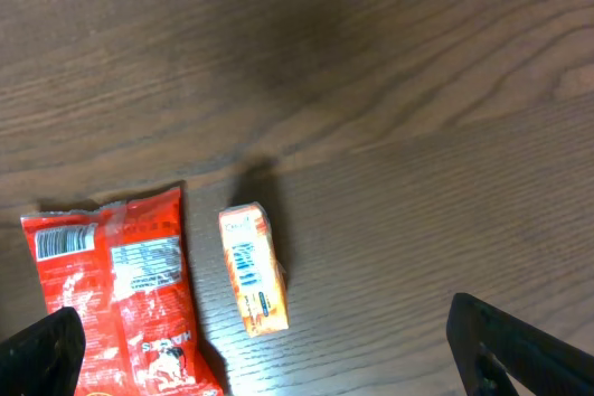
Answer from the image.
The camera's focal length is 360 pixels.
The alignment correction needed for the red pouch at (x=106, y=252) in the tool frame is 9.6 centimetres left and 5.6 centimetres down.
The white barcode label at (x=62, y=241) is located 18.9 centimetres from the end effector's fingertips.
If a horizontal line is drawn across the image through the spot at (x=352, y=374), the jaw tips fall above it.
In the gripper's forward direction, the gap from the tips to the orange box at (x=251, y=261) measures 10.3 centimetres.
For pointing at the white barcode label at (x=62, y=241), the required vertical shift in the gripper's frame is down.
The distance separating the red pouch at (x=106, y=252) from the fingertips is 16.7 centimetres.
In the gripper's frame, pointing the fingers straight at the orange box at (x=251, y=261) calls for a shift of 0.4 centimetres left and 4.7 centimetres down.
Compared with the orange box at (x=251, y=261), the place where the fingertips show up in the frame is lower.
